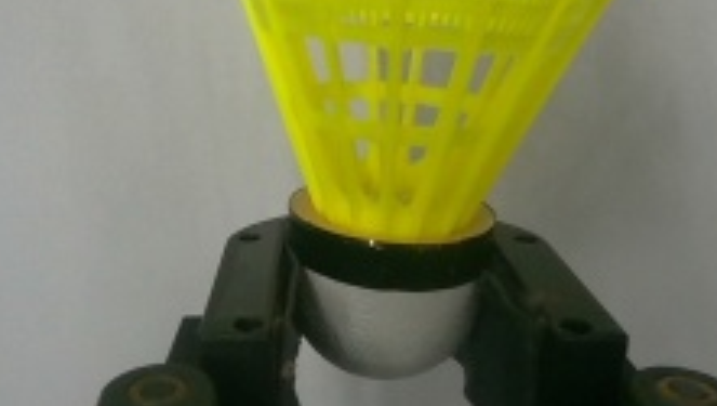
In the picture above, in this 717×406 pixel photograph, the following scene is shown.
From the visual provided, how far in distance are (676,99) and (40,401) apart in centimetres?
15.3

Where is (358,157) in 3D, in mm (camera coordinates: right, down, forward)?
(0, -4, 70)

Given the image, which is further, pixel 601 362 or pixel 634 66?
pixel 634 66

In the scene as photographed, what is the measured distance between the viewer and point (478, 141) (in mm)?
67

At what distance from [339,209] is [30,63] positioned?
109 mm

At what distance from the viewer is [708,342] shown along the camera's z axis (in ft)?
0.510

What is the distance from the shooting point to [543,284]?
79 mm

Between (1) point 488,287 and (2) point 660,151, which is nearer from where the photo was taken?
(1) point 488,287

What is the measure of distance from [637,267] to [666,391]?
0.301 feet

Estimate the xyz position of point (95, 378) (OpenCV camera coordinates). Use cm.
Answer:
(-5.8, 3.8, 14.9)

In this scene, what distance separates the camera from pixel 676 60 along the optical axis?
158mm

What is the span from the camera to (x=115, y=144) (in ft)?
0.496

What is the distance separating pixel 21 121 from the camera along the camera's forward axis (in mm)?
151

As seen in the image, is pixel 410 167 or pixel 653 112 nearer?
pixel 410 167

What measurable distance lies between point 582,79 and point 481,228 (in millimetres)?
92

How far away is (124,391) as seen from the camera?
63mm

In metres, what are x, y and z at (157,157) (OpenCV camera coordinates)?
(-0.044, -0.010, 0.152)

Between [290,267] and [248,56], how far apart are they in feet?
0.269

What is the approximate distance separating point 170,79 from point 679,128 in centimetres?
11.0

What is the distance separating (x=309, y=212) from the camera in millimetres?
77

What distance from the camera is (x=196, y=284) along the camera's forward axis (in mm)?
151
